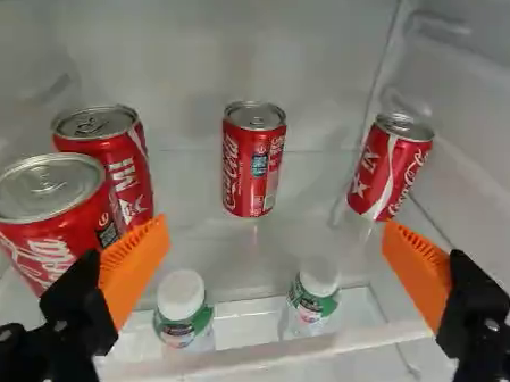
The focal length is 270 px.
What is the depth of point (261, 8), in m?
0.29
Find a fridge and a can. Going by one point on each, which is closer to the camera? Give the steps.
Fridge: pixel (463, 3), depth ≈ 25.0 cm
Can: pixel (253, 124), depth ≈ 22.2 cm
Comparison: 22.2 < 25.0
Closer to the camera: can
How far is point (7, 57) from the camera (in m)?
0.20
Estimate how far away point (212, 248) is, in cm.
43.2
